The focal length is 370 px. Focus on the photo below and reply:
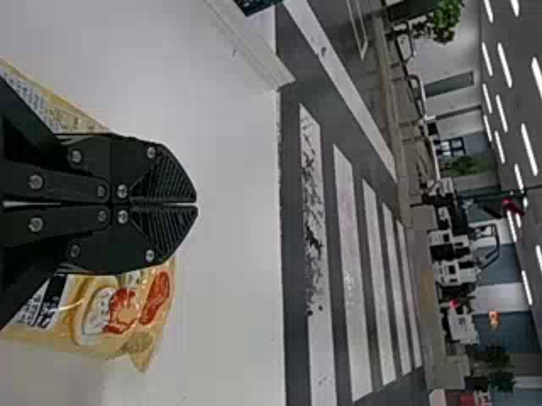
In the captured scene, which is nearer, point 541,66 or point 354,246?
point 354,246

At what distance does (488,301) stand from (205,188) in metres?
14.855

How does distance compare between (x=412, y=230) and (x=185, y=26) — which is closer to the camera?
(x=185, y=26)

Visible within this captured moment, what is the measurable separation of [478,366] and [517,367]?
47.38 inches

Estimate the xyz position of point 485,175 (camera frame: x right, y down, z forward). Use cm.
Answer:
(756.8, -99.0, 1222.8)

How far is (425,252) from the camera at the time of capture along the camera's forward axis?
23.560 feet

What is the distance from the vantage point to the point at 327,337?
8.517 ft

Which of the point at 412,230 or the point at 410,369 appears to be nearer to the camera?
the point at 410,369

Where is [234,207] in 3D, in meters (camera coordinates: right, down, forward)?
(-0.049, 0.006, 0.527)

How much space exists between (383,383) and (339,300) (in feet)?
4.398

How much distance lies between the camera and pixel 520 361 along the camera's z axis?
11.421 m

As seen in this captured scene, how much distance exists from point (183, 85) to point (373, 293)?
12.285 ft

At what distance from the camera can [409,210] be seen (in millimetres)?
6384

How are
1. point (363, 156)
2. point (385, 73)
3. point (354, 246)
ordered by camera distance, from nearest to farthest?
point (354, 246), point (363, 156), point (385, 73)

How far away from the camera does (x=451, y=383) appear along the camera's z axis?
5460mm

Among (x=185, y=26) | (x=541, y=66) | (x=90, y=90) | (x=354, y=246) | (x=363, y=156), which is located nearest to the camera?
(x=90, y=90)

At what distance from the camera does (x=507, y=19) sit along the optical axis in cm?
721.4

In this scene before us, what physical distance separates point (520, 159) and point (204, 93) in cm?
1028.2

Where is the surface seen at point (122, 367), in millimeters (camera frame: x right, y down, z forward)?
(-127, 144, 334)

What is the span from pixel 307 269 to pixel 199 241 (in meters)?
2.119

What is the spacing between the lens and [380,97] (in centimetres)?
664.4

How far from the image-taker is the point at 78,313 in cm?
23.7

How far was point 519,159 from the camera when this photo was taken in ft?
28.496
